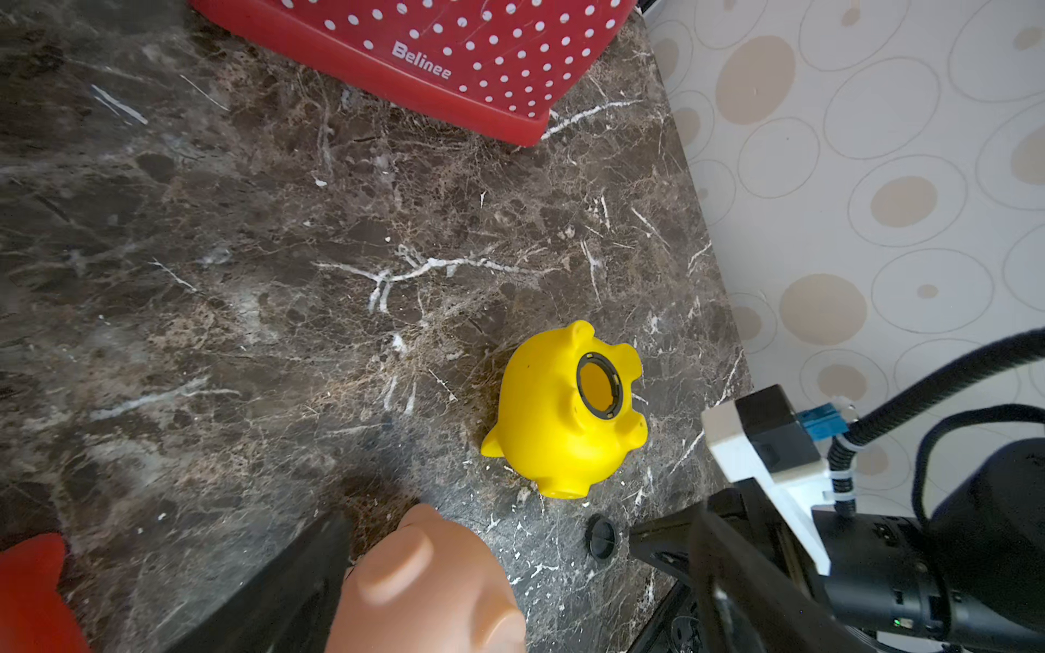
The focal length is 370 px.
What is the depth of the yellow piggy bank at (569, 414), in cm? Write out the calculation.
Physical size ≈ 10.4 cm
Endpoints: (534, 480), (607, 345)
Apparent size = √((607 − 534)² + (480 − 345)²) = 153 px
Distance = focal length × physical size / apparent size = 370 × 10.4 / 153 = 25.2 cm
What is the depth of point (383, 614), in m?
0.173
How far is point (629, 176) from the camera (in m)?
0.487
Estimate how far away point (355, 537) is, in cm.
24.3
